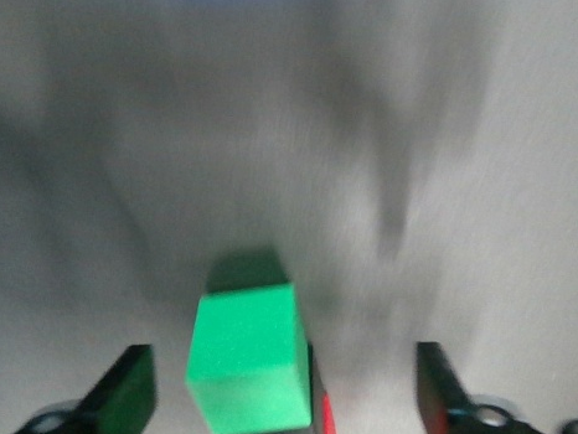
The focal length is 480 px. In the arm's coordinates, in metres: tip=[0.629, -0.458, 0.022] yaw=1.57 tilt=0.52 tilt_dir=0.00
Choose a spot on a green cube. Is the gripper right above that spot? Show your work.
Green cube: at (247, 373)
Where the gripper would land: (286, 377)
Error right in the image: about -0.010 m
Error up in the image: about 0.023 m
Image right, in the arm's axes = (cos(yaw), sin(yaw)) = (cos(1.57), sin(1.57)) = (0.001, 1.000)
Image up, in the arm's axes = (-sin(yaw), cos(yaw)) = (-1.000, 0.001)
Move = error right * image right + error up * image up = -0.010 * (0.001, 1.000) + 0.023 * (-1.000, 0.001) = (-0.023, -0.010) m
Goal = tip + move = (0.629, -0.458) + (-0.023, -0.010) = (0.606, -0.468) m
Length of the move = sqrt((-0.023)^2 + (-0.010)^2) = 0.025 m
Lined up (within 0.02 m)? 0.025 >= 0.02, so no
